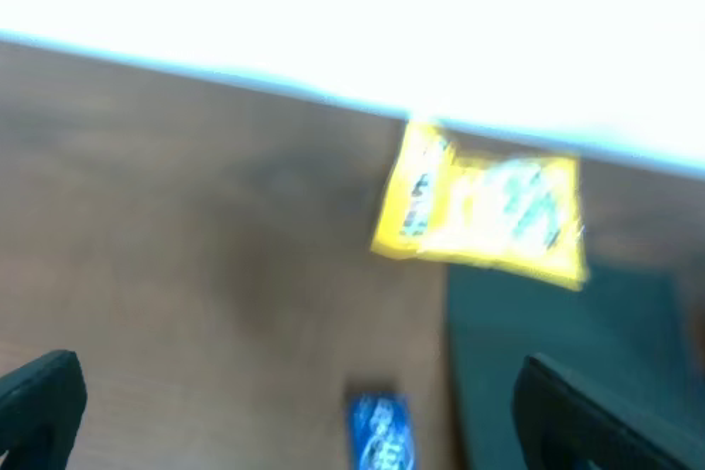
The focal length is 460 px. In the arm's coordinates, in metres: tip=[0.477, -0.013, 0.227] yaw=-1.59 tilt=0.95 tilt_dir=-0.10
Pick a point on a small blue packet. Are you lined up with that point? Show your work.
Small blue packet: at (378, 411)
Where the gripper would land, going straight down: (249, 434)
Error right in the image ≈ 0.082 m
Error up in the image ≈ 0.014 m
Image right, in the arm's axes = (cos(yaw), sin(yaw)) = (cos(-1.59), sin(-1.59)) = (-0.019, -1.000)
Image up, in the arm's axes = (-sin(yaw), cos(yaw)) = (1.000, -0.019)
Move = error right · image right + error up · image up = 0.082 · (-0.019, -1.000) + 0.014 · (1.000, -0.019) = (0.012, -0.082) m
Goal = tip + move = (0.477, -0.013) + (0.012, -0.082) = (0.489, -0.095) m
Distance to move = √(0.012² + (-0.082)²) = 0.083 m
Lined up (within 0.02 m)? 0.083 ≥ 0.02, so no
